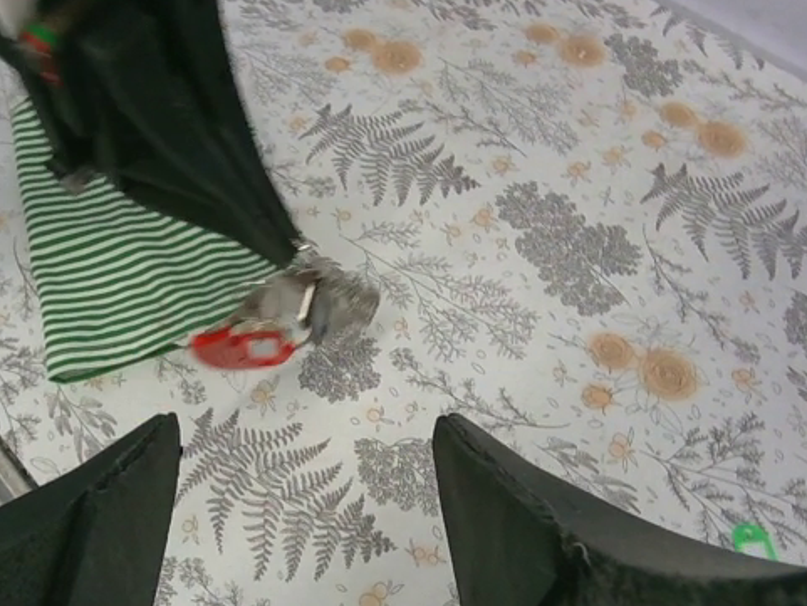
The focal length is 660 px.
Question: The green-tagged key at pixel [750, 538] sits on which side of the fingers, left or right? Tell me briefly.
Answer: In this image, the green-tagged key at pixel [750, 538] sits on the gripper's right.

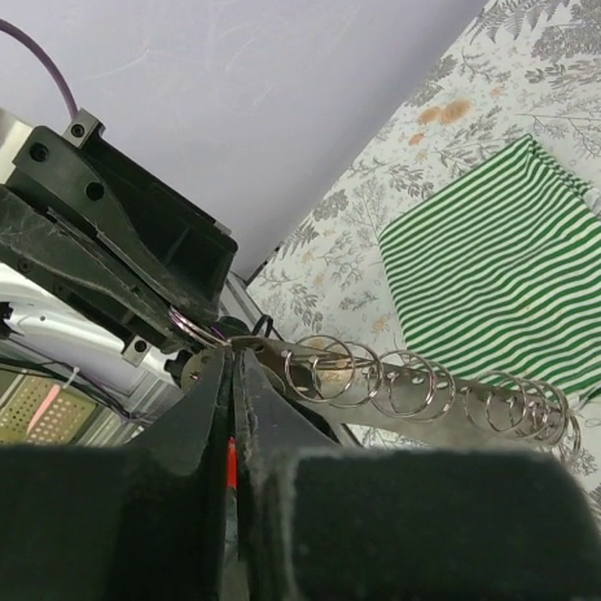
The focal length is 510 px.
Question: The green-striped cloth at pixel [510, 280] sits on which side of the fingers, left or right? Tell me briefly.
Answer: In this image, the green-striped cloth at pixel [510, 280] sits on the gripper's right.

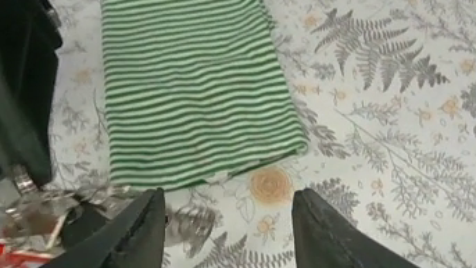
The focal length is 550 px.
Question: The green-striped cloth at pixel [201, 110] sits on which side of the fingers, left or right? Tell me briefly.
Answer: In this image, the green-striped cloth at pixel [201, 110] sits on the gripper's left.

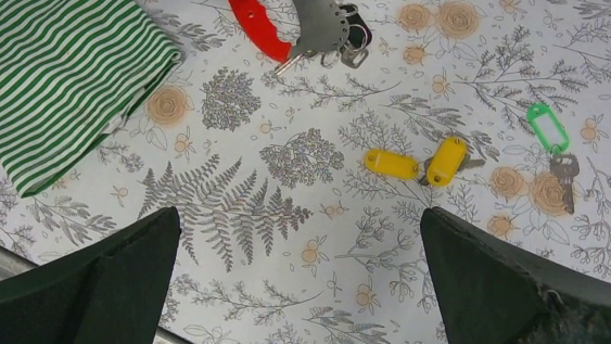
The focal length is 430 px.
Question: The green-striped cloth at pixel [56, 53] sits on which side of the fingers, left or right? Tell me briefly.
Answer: In this image, the green-striped cloth at pixel [56, 53] sits on the gripper's left.

